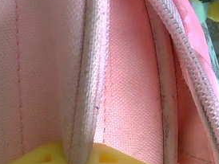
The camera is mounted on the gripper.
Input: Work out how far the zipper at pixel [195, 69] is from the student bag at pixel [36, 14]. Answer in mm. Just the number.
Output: 53
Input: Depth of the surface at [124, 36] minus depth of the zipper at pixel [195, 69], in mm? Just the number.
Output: 26
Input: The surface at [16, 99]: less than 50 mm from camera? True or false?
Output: False
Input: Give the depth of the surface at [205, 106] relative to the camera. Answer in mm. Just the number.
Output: 93
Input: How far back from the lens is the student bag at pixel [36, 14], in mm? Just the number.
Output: 102
